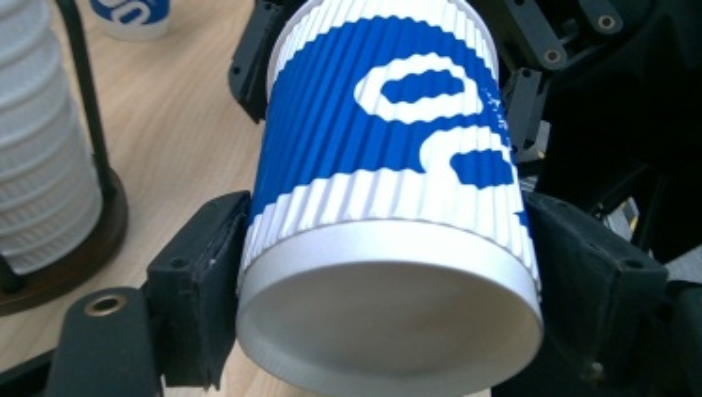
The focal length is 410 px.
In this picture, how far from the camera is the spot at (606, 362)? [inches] 2.7 in.
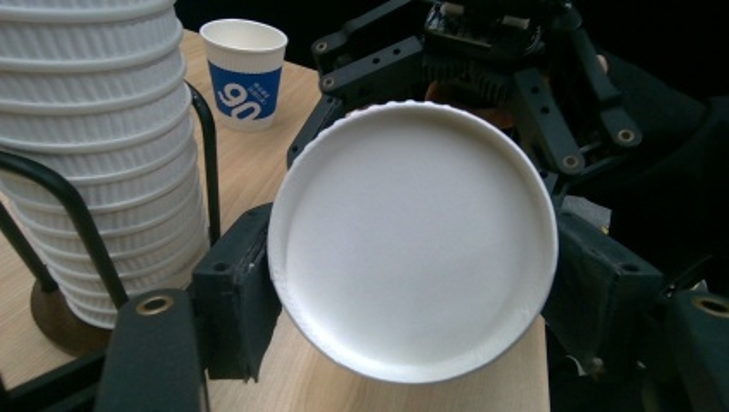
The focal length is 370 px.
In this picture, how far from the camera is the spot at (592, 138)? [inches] 5.7 in.
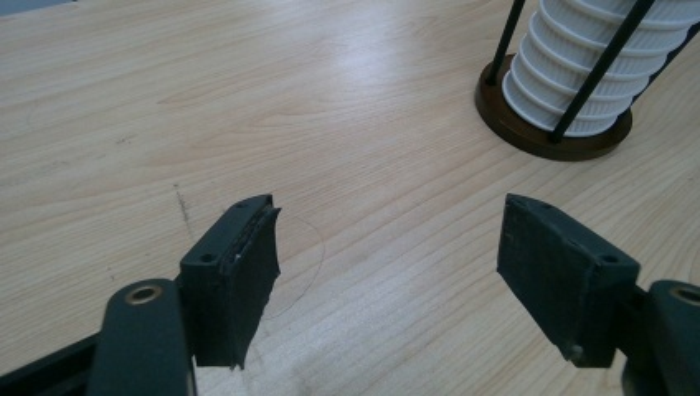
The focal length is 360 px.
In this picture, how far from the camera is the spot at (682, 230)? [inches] 8.2 in.
